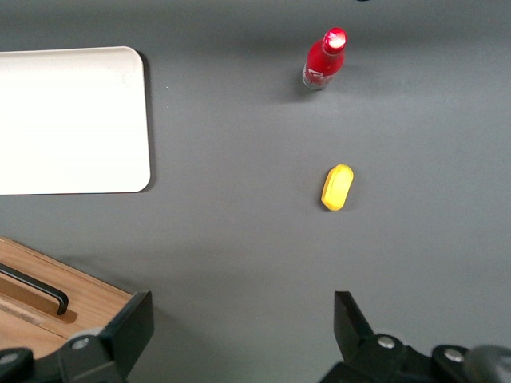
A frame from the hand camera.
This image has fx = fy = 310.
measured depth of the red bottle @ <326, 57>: 39.8 cm
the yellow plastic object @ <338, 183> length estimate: 8.3 cm
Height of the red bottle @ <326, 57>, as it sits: 18.3 cm
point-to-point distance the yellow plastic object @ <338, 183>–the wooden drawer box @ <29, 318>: 53.2 cm
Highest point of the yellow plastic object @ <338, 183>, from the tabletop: 3.9 cm
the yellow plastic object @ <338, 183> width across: 4.1 cm
